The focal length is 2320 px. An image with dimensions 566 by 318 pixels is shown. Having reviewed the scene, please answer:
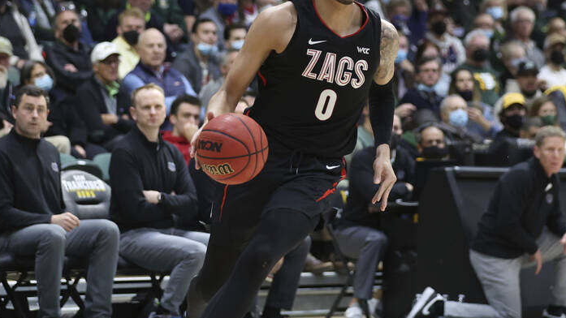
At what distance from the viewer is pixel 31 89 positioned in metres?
16.0

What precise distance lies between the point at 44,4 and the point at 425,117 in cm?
412

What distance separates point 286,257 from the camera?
17425mm

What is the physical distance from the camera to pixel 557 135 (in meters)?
18.2

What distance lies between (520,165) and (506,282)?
40.4 inches

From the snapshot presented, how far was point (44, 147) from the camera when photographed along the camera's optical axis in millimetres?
16195

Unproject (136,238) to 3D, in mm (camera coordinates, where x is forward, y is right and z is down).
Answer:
(16304, -1026, 561)

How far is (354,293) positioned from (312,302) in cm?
181

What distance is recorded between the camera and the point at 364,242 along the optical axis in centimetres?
1930

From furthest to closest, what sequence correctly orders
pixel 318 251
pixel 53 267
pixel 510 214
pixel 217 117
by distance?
pixel 318 251 > pixel 510 214 > pixel 53 267 > pixel 217 117

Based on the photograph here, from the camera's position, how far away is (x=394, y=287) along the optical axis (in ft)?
64.2

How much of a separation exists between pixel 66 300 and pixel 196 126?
2.38m

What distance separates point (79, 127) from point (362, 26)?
1044cm

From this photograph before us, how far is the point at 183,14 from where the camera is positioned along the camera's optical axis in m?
26.7

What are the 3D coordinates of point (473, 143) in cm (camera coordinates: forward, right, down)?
(2113, 173, -14)

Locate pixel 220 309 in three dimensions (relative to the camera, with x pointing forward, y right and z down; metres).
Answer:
(9.01, -0.24, 0.58)

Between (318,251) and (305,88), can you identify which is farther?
(318,251)

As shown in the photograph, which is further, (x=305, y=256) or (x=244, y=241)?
(x=305, y=256)

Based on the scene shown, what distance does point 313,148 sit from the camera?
32.7 feet

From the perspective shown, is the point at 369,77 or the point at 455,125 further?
the point at 455,125

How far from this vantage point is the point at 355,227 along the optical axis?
1966 centimetres

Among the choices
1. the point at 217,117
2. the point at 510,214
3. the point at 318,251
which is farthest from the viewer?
the point at 318,251

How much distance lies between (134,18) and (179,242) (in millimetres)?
7539
